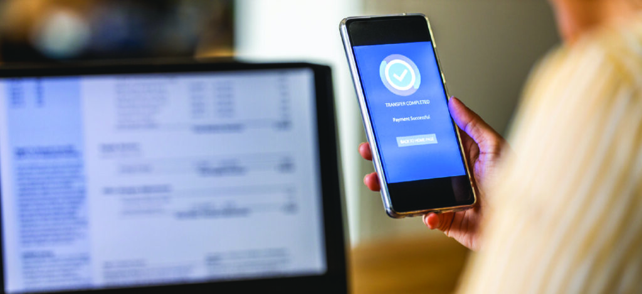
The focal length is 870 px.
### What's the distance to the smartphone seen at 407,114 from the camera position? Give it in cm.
67.2 cm

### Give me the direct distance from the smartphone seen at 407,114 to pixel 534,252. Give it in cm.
22.1 cm

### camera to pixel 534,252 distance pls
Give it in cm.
47.3 cm

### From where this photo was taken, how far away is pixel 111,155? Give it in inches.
30.6 in

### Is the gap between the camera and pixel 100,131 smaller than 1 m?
yes

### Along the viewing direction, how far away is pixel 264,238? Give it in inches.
31.1 in

